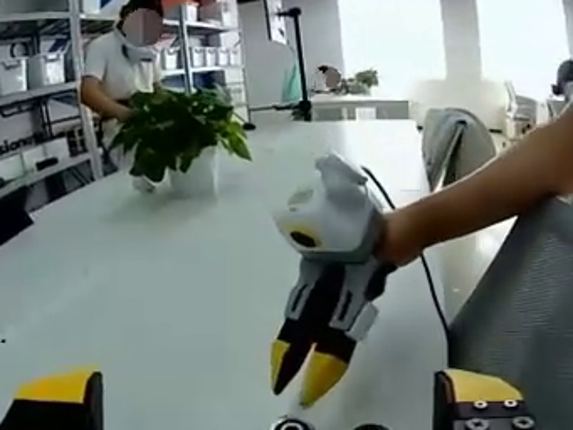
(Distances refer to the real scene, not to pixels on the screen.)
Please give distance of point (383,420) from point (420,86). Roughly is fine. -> Around 226in.
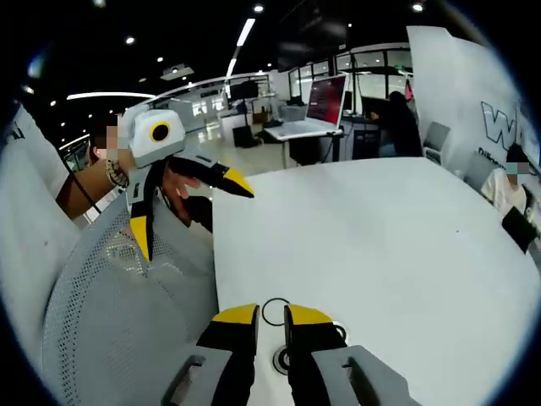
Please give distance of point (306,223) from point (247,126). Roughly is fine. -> Around 133in.
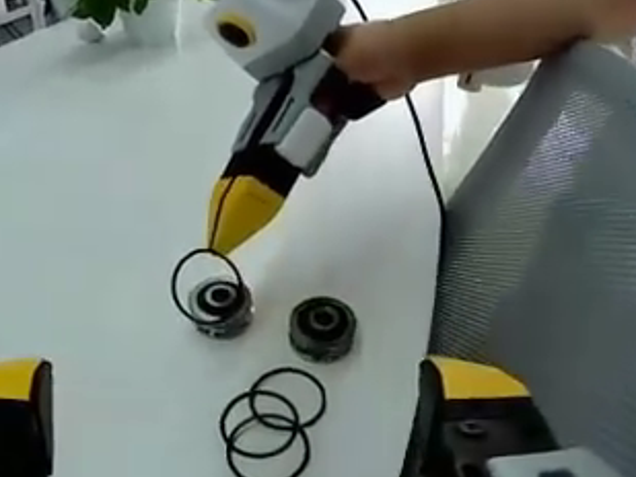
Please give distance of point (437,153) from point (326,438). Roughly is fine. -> Around 14in.
